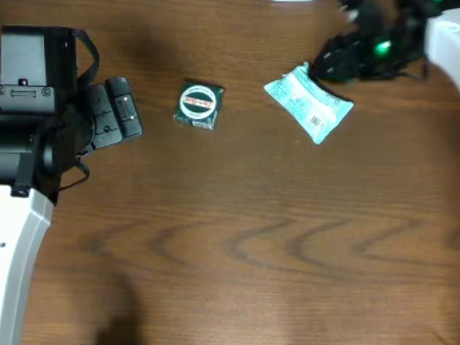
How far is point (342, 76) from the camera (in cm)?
84.1
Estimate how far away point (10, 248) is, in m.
0.43
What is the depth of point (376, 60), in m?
0.83
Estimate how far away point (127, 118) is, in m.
0.65
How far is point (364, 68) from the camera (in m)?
0.83
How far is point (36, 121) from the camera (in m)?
0.46
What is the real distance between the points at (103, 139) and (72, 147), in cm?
12.7
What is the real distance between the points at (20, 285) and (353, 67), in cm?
52.7
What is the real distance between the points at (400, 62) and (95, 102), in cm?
40.6
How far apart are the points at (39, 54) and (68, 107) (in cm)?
8.8
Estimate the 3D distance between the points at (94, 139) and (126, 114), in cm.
4.4
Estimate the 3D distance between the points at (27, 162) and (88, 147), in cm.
19.1
